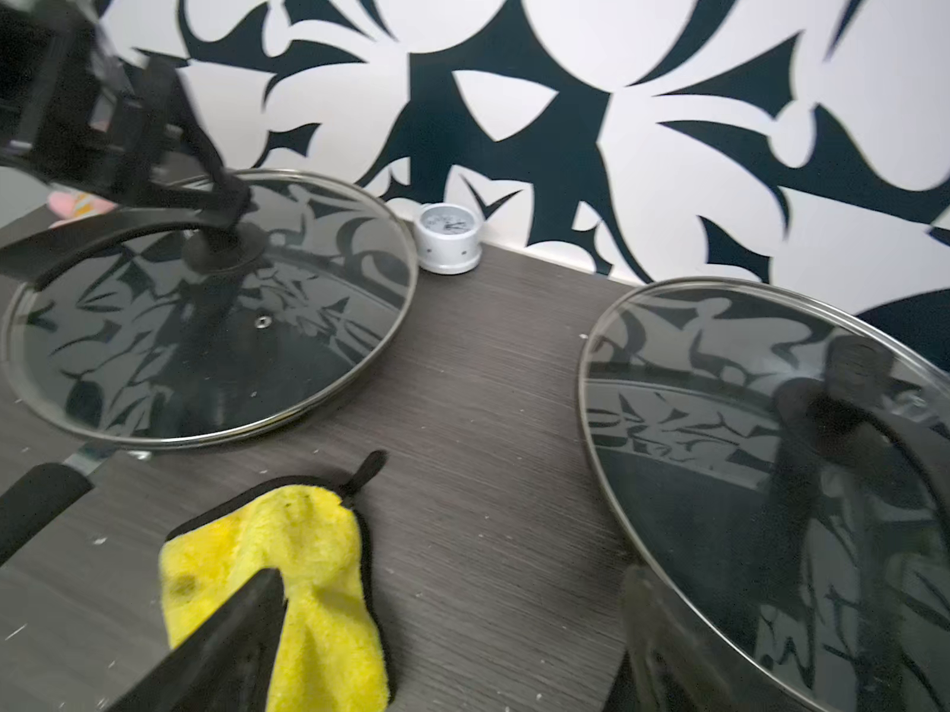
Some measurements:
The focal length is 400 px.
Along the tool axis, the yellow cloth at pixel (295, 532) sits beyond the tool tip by 12.7 centimetres.
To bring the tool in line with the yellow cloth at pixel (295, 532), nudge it left.
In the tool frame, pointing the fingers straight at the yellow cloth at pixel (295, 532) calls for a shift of 11.7 centimetres left and 12.7 centimetres down.
